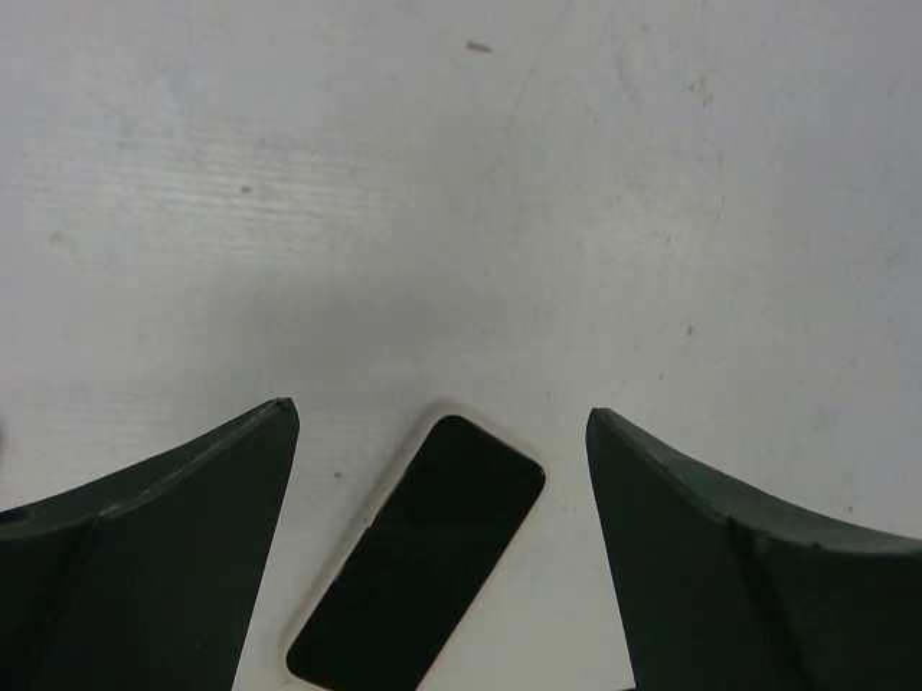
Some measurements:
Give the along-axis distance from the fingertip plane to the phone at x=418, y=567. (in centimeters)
1.5 cm
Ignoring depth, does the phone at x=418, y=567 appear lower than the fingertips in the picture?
Yes
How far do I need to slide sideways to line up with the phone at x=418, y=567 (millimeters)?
Left: 15 mm
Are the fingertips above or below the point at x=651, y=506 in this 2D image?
Above
